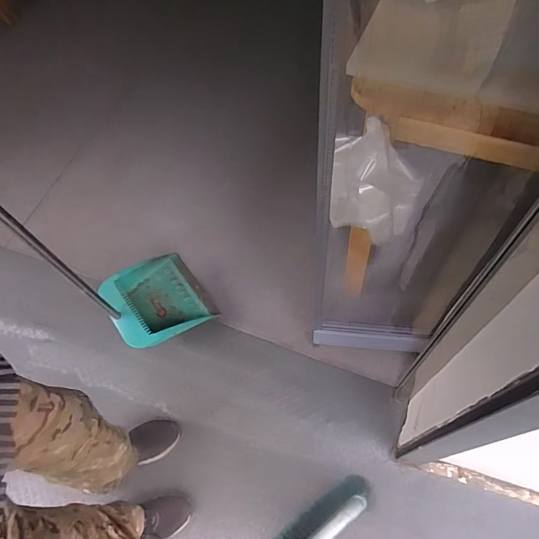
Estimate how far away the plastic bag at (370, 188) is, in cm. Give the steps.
Endpoints: (374, 116), (375, 244)
Physical size: about 25.8 cm
Apparent size = sqrt((375 - 374)^2 + (244 - 116)^2) = 128 px
Focal length: about 400 px
Distance = focal length * physical size / apparent size = 400 * 25.8 / 128 = 80.6 cm
